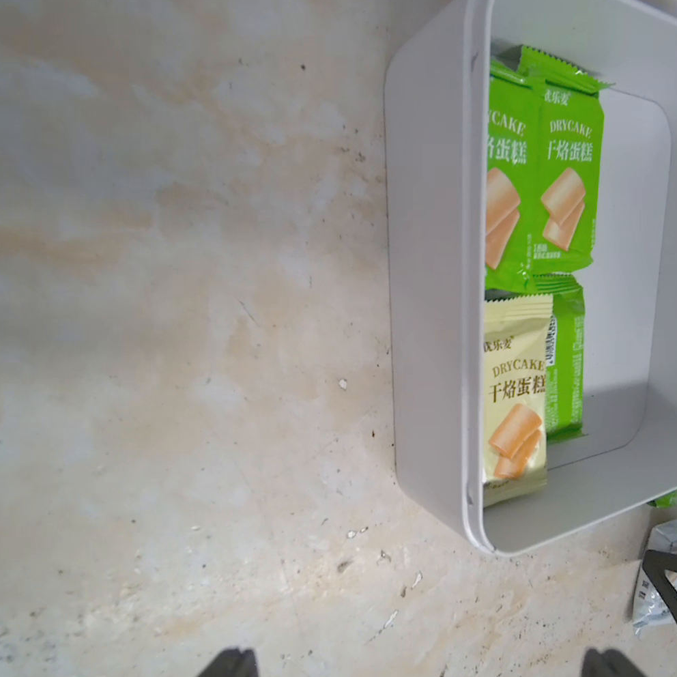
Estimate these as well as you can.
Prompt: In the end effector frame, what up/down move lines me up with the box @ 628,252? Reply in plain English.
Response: In the tool frame, the up-or-down offset from the tool line to the box @ 628,252 is 3.9 cm up.

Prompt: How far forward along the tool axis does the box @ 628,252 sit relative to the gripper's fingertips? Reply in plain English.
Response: The fingertips would draw level with the box @ 628,252 after a forward move of 20.0 cm.

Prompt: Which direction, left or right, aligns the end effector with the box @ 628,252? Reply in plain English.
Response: From the hand's current position, the box @ 628,252 is to the right.

